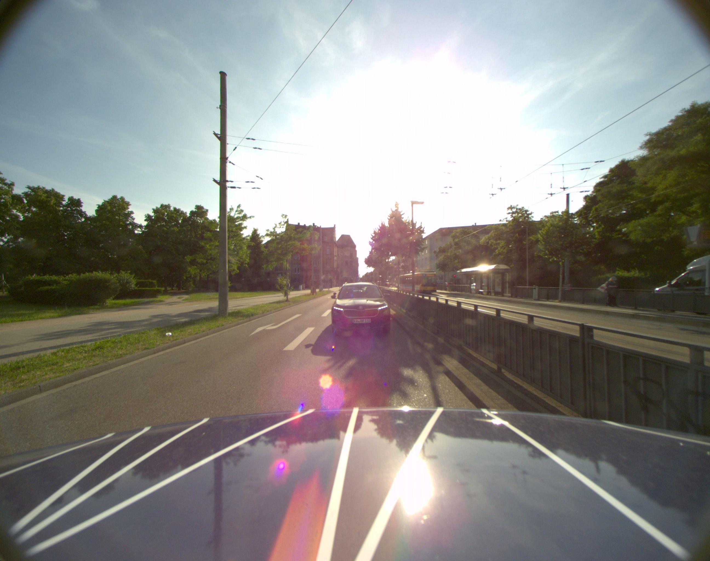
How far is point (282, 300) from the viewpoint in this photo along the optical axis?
906 inches

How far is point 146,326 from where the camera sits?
9540 millimetres

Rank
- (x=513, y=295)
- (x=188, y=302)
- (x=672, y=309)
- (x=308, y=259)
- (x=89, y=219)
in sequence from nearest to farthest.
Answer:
(x=672, y=309)
(x=188, y=302)
(x=513, y=295)
(x=89, y=219)
(x=308, y=259)

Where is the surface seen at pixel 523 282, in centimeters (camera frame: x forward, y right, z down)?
(3252, 2185, -6)

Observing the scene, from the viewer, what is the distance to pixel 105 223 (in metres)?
28.7

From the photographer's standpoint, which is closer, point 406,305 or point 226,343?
point 226,343

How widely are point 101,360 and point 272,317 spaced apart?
744 cm

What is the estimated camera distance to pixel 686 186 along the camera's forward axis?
14.1 meters

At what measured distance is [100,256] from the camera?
27583 millimetres

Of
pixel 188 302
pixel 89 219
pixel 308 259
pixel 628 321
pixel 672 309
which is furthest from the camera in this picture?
pixel 308 259

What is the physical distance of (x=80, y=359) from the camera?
542 centimetres

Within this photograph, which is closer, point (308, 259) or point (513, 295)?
point (513, 295)

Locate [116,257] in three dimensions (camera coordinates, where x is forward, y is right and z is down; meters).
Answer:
(29.86, -28.76, -3.02)

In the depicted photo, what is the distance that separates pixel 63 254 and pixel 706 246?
46644mm

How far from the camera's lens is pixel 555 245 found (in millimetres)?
15755

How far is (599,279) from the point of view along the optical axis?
24.8 metres

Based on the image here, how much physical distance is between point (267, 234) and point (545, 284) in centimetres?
3165

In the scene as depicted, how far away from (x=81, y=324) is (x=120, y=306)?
8.09 meters

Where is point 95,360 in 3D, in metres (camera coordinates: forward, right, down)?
(5.40, -5.65, 1.67)

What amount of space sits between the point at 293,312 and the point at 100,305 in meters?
12.8

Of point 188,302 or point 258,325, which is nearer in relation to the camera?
point 258,325

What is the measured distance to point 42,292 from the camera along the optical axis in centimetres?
1692

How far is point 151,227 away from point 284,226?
75.9 feet
